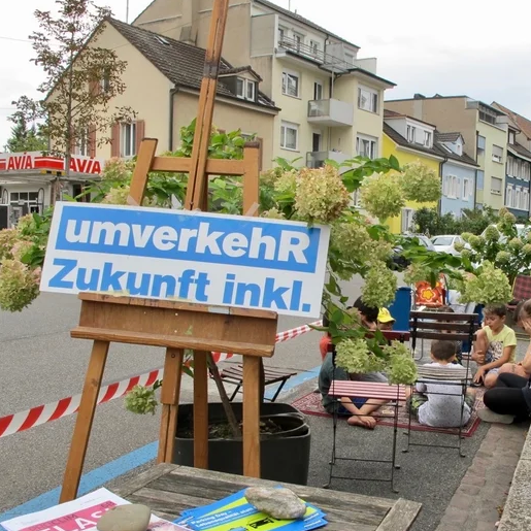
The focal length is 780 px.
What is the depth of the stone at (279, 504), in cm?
273.8
